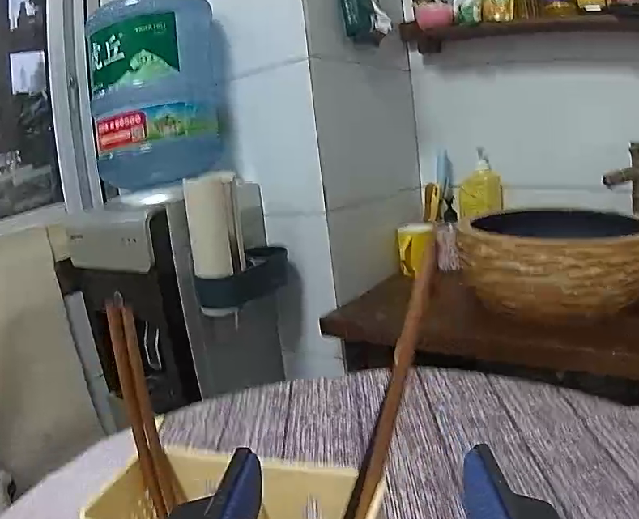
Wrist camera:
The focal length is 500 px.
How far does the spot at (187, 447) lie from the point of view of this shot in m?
0.52 metres
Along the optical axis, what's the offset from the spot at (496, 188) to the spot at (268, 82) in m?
-0.15 metres
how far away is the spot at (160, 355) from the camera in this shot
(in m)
0.90 metres
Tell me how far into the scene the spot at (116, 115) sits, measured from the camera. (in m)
0.84 metres
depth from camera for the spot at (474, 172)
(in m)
1.13 metres
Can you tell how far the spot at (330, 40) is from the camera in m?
0.91 metres
